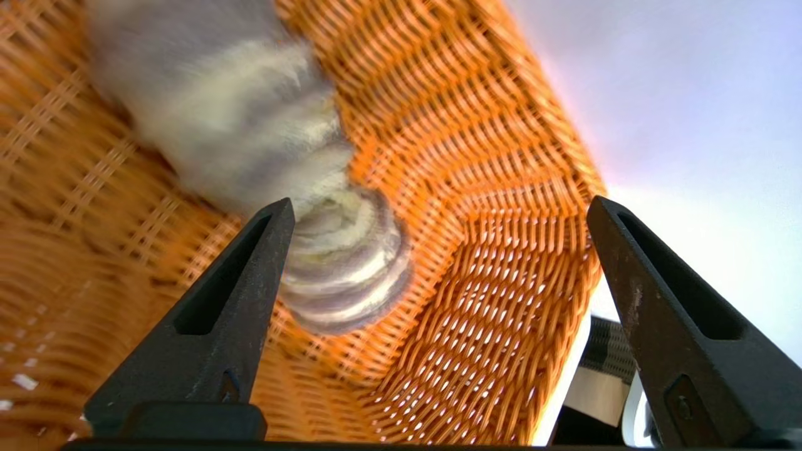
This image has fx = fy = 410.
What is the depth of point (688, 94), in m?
0.17
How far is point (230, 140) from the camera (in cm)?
13.8
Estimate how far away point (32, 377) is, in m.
0.10
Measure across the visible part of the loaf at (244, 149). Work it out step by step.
Physical size ≈ 6.7 cm
Opposite edges: (193, 193), (327, 78)
Size in pixels = √((327 − 193)² + (193 − 78)²) = 177 px
